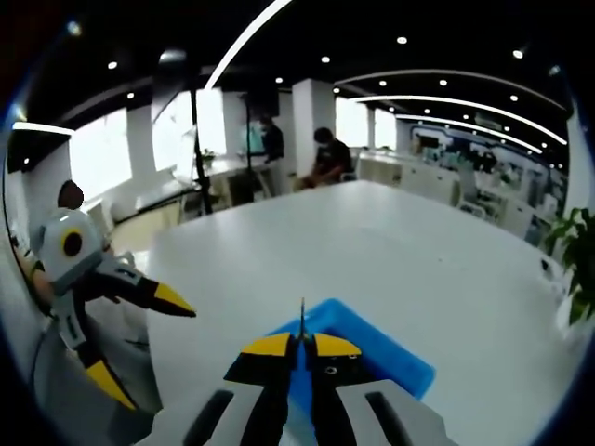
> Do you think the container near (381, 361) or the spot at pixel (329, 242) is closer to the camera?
The container near (381, 361) is nearer the lens.
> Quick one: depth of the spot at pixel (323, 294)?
33.0 cm, roughly.
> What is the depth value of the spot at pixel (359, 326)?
Close to 21.5 cm.
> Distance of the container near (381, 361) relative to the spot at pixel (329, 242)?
Around 32.7 cm, point to point.
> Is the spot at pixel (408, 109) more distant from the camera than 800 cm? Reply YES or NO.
NO
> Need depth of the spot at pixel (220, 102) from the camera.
It's 317.4 cm away.
